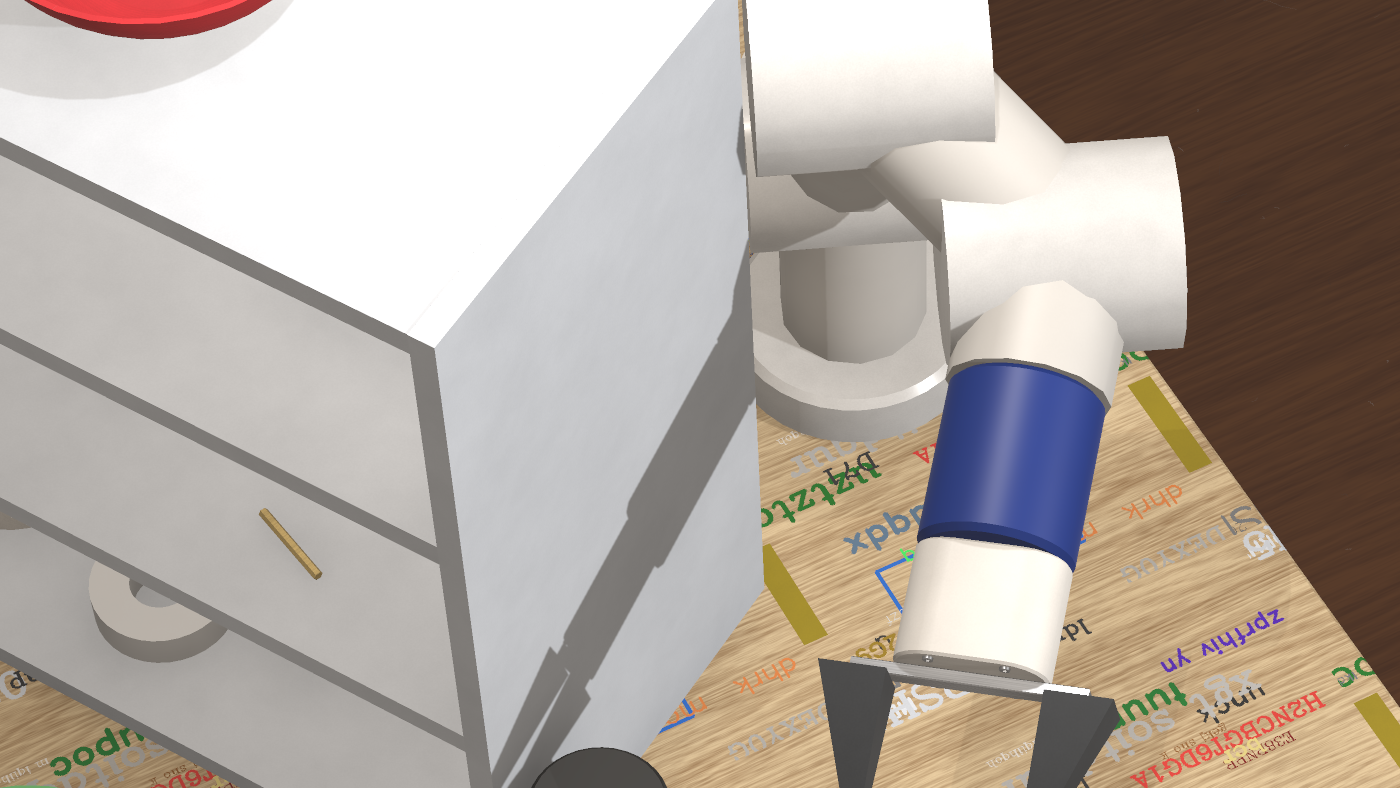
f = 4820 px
Q1. does the camera sit more than 5 feet from pixel (616, 45)
(a) Yes
(b) No
A1. (a)

Q2. does the camera sit more than 16 feet from pixel (568, 767)
(a) No
(b) Yes
A2. (a)

Q3. does the camera sit more than 20 feet from pixel (807, 391)
(a) Yes
(b) No
A3. (b)

Q4. does the camera sit more than 3.4 feet from pixel (141, 609)
(a) No
(b) Yes
A4. (b)

Q5. does the camera sit more than 8.4 feet from pixel (1107, 135)
(a) No
(b) Yes
A5. (b)

Q6. does the camera sit more than 3.4 feet from pixel (583, 713)
(a) No
(b) Yes
A6. (b)

Q7. Can you measure pixel (568, 767) to pixel (807, 391) (feet)? Roughly is fine.
A7. 1 foot.

